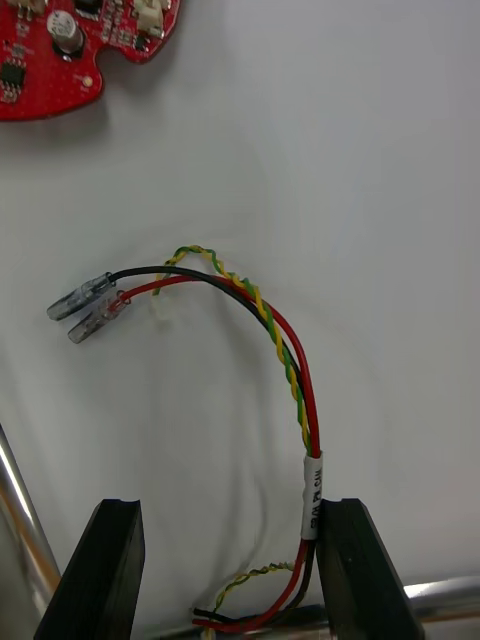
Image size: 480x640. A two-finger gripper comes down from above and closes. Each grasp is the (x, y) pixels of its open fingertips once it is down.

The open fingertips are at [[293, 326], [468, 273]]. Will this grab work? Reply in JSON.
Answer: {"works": false, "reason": "finger_hits_object"}

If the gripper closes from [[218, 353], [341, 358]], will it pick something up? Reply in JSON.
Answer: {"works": true}

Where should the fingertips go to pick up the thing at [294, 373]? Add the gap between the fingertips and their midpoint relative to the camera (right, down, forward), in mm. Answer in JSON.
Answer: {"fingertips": [[215, 382], [311, 246]], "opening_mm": 49, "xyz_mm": [9, -1, 114]}

